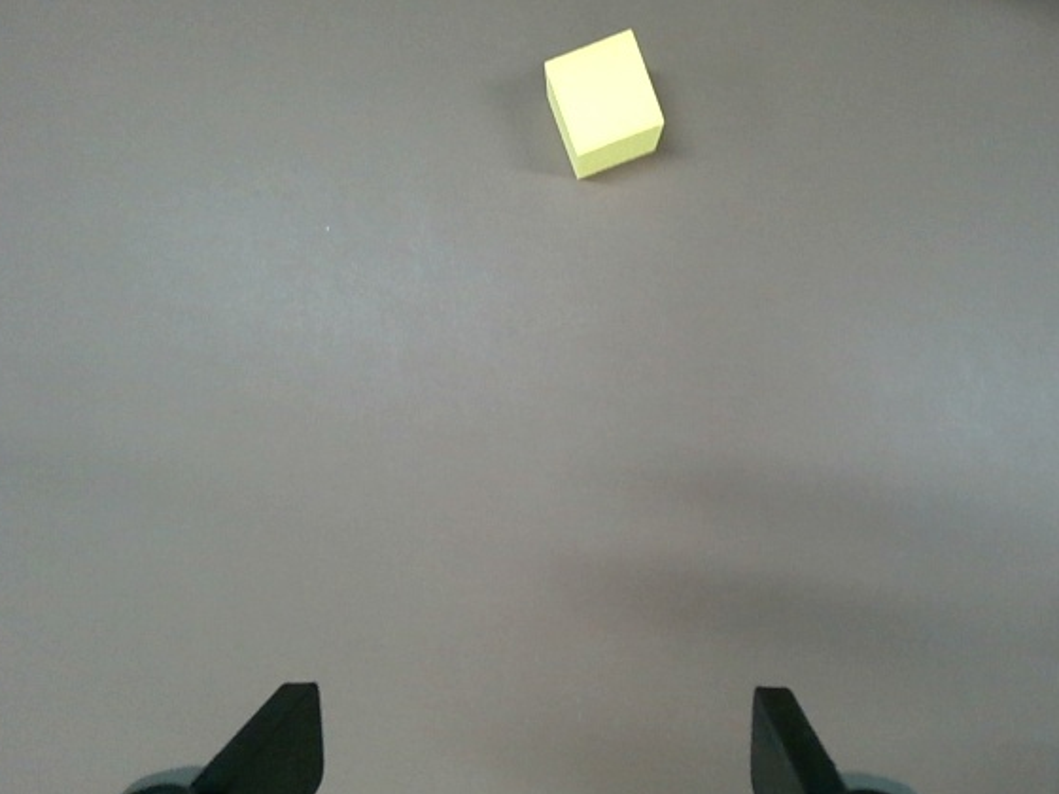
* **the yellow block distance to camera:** 0.472 meters
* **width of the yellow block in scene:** 0.065 meters
